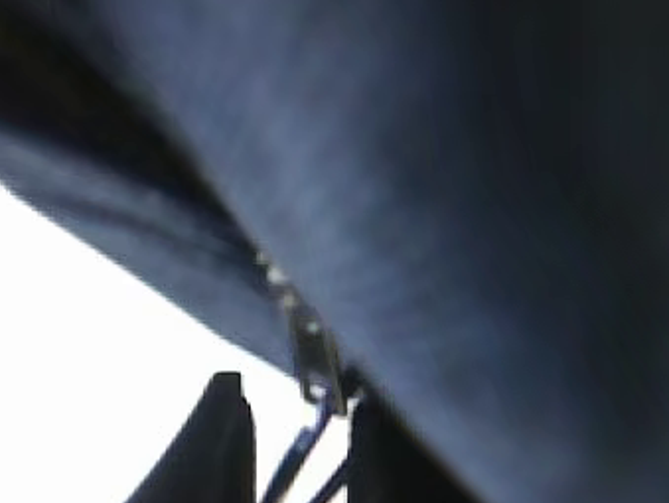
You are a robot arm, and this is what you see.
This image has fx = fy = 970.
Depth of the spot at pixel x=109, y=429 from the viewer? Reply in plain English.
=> Depth: 250 millimetres.
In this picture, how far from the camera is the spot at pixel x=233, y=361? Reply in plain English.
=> Approximately 239 millimetres.
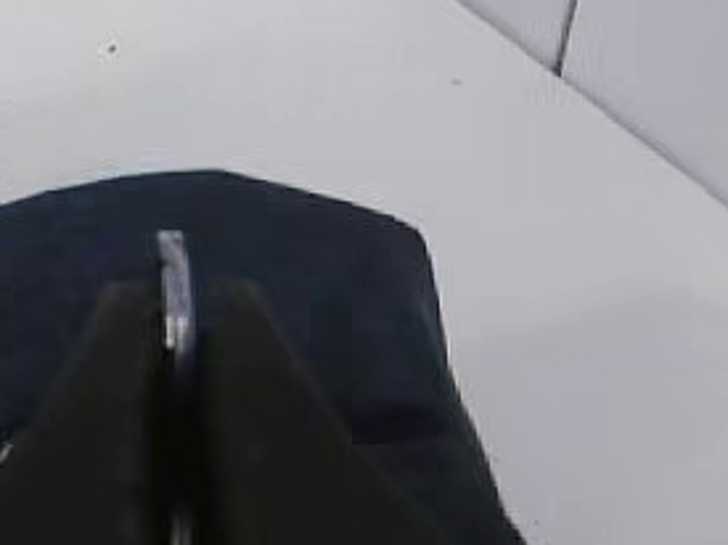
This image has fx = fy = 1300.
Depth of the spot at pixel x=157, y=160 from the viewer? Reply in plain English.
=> Depth: 454 millimetres.
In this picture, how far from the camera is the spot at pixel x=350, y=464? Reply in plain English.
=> Approximately 90 millimetres.
